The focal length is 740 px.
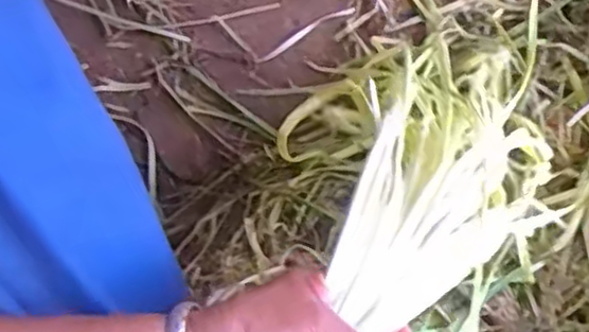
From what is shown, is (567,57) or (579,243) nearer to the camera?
(579,243)

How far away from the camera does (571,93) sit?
758mm

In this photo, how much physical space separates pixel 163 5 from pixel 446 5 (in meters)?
0.34

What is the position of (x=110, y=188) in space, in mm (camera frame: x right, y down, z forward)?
(-105, 13, 443)

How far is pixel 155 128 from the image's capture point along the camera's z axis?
0.85 meters

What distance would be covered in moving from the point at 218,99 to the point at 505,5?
347 mm

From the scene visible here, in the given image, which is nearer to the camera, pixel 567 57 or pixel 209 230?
pixel 209 230

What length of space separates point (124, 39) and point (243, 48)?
0.465 feet

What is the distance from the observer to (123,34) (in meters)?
0.89

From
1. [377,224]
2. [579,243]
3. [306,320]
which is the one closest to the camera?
[306,320]

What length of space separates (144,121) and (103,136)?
413 millimetres

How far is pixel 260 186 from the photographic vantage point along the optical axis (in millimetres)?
738

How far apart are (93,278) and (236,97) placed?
1.416ft

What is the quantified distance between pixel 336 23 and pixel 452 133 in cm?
35.6

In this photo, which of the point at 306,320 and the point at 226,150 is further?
the point at 226,150

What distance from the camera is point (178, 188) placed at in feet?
2.63

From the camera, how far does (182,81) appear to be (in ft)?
2.84

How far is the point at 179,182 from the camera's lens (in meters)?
0.81

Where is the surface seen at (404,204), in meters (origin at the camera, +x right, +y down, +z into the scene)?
(0.071, 0.025, 0.468)

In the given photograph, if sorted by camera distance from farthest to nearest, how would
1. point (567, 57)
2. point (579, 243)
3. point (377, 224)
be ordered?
point (567, 57)
point (579, 243)
point (377, 224)

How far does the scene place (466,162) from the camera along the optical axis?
0.51m

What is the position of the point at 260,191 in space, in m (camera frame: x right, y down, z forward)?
(-0.032, 0.025, 0.728)

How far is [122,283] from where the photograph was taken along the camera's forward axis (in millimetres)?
442
